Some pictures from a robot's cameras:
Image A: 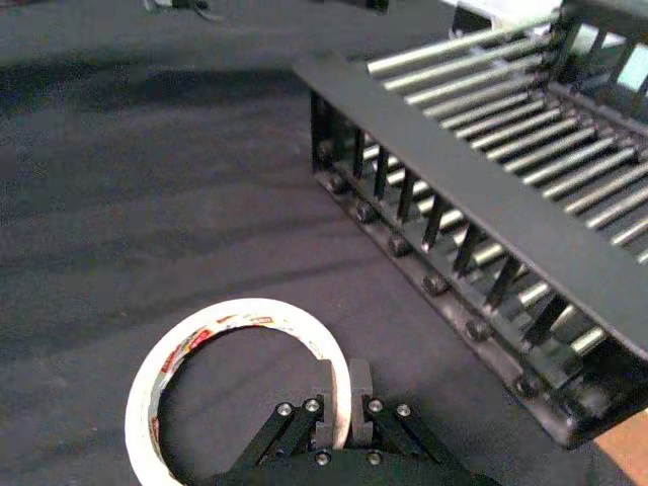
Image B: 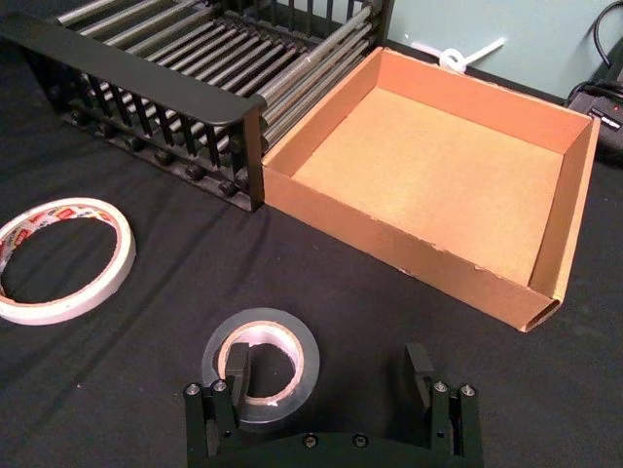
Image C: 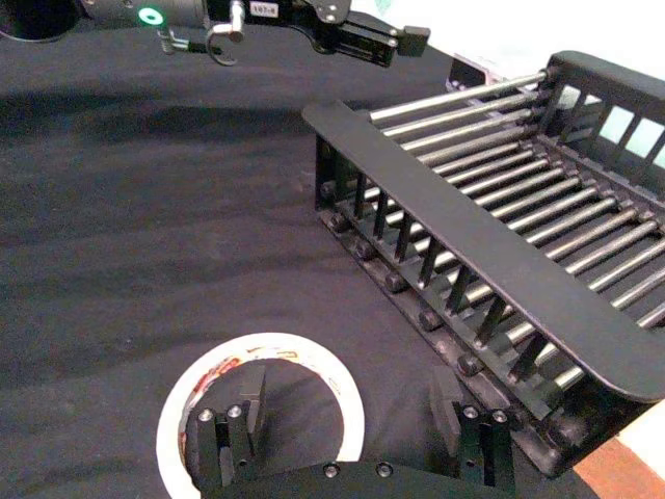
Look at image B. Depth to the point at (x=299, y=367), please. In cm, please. Approximately 19.9 cm.
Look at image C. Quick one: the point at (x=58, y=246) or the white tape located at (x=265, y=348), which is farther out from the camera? Looks like the point at (x=58, y=246).
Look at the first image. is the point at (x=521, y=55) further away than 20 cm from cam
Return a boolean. true
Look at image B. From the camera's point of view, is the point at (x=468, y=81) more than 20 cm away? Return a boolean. true
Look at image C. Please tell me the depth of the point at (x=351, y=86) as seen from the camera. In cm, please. Close to 48.8 cm.
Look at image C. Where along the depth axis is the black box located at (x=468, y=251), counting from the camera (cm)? Around 15.9 cm.
